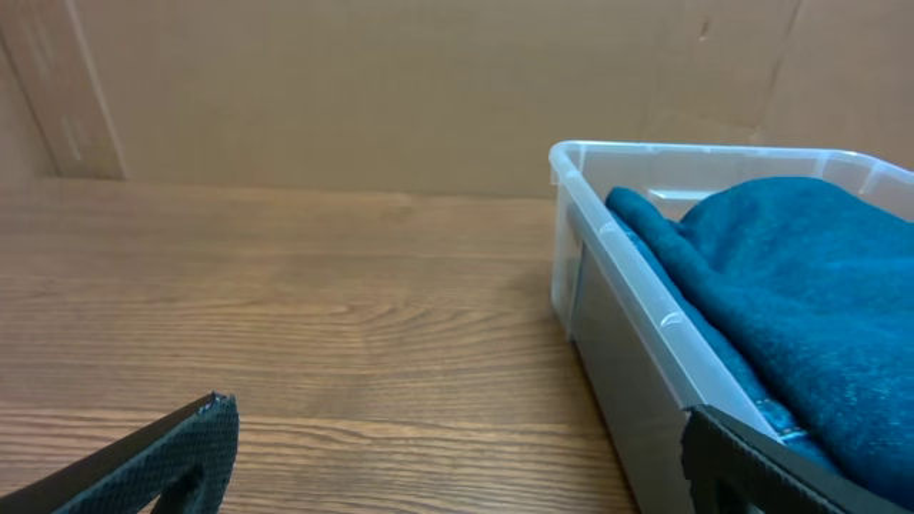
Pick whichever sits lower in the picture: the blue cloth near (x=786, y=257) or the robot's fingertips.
the robot's fingertips
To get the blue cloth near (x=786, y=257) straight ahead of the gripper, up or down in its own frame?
down
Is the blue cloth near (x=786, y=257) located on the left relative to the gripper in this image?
nope
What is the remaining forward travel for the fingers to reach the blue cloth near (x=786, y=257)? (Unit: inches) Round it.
7
